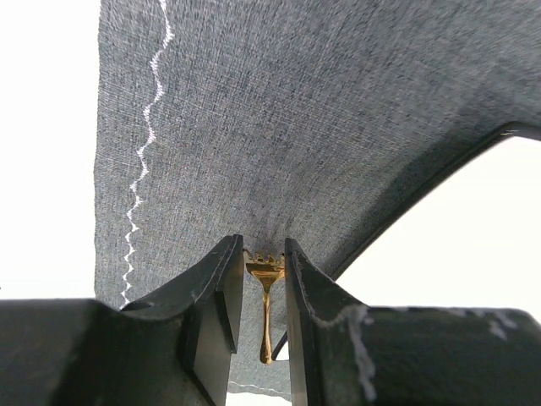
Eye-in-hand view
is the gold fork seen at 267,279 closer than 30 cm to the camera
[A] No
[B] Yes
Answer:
B
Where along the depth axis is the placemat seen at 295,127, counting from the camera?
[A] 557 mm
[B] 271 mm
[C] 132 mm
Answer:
C
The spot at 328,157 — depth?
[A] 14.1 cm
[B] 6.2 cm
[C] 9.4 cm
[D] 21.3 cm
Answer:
A
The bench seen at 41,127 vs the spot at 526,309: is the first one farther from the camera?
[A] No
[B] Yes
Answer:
A
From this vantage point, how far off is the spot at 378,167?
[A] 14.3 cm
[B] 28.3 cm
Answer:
A
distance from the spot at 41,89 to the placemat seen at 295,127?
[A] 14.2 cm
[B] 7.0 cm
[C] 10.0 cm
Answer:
C
